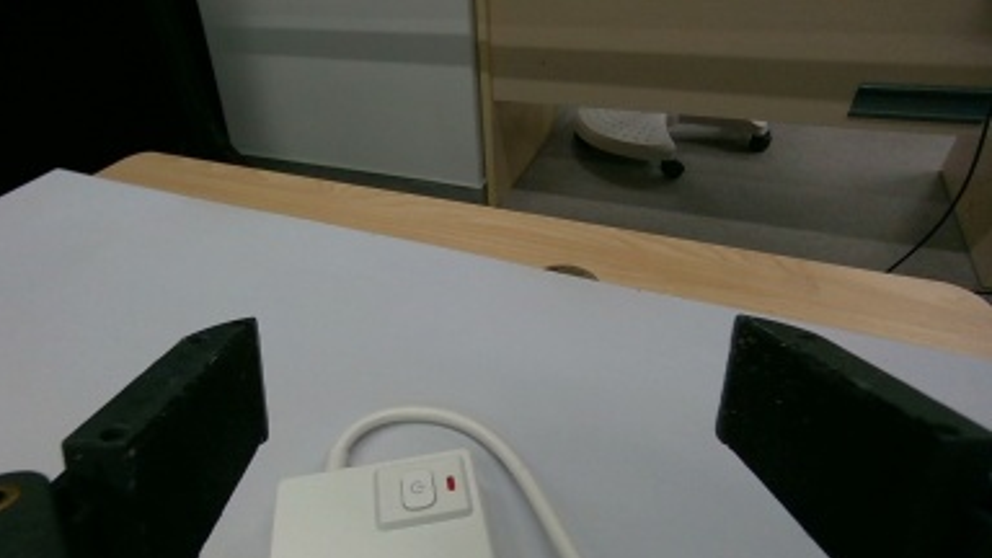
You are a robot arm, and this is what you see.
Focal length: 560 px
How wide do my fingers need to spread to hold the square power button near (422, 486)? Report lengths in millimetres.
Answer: About 25 mm, judging by the image.
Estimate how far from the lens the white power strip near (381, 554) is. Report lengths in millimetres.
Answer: Looks like 213 mm.
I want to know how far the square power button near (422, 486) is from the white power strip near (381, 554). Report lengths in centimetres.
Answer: Just about 3.1 cm.
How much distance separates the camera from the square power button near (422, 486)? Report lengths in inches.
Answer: Maybe 9.1 in.
